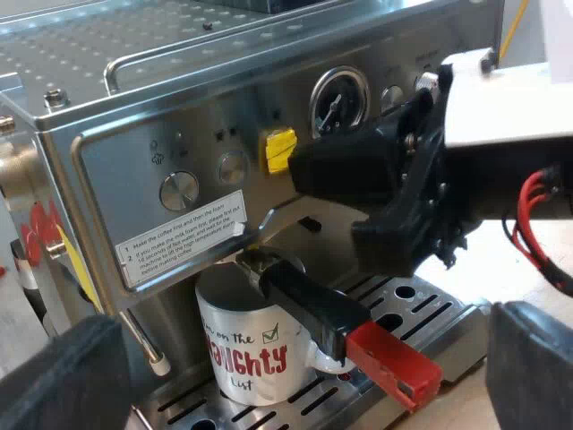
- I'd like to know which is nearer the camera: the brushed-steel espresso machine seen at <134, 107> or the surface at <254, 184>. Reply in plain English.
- The brushed-steel espresso machine seen at <134, 107> sits closer.
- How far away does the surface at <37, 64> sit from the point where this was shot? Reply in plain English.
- It's 0.277 meters away.
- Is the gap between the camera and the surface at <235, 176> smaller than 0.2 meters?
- Nope.
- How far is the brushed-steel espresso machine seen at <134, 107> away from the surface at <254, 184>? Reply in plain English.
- Close to 0.078 meters.
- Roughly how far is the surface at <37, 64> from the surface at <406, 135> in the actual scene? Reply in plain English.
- It's about 0.188 meters.
